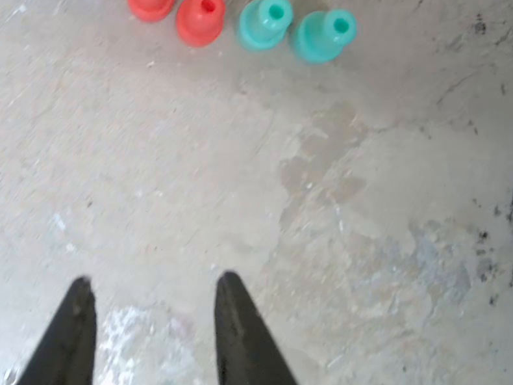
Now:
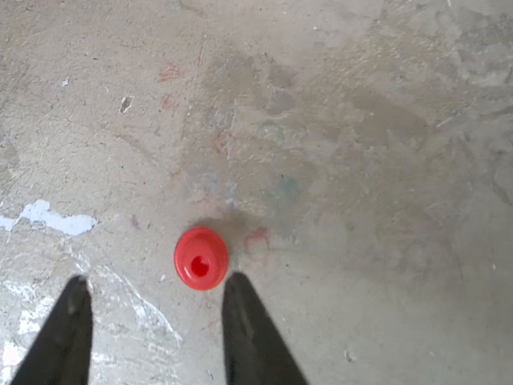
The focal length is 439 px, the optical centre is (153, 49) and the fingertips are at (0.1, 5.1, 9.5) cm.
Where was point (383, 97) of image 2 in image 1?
[279, 341]
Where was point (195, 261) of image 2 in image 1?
out of view
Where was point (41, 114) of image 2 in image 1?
out of view
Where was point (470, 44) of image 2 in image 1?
[359, 273]
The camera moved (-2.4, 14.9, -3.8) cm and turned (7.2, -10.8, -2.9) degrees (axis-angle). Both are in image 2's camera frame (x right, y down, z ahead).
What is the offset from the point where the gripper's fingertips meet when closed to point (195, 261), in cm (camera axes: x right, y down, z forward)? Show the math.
Match in image 1: out of view, so can't triangulate
Depth ≈ 19.2 cm
Right of the camera ≈ 1.8 cm
Down from the camera ≈ 8.6 cm
From the fingertips = (right, down, depth) - fingertips = (1.8, 8.6, 19.2) - (0.1, 5.1, 9.5) = (1.7, 3.5, 9.7) cm
If I closed now, would that point be between the fingertips? no
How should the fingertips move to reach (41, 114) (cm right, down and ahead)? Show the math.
Match in image 1: out of view, so can't triangulate
Depth ≈ 24.9 cm
Right of the camera ≈ -6.4 cm
Down from the camera ≈ 3.4 cm
From the fingertips = (right, down, depth) - fingertips = (-6.4, 3.4, 24.9) - (0.1, 5.1, 9.5) = (-6.5, -1.7, 15.4) cm
If I closed now, would that point be between the fingertips? no
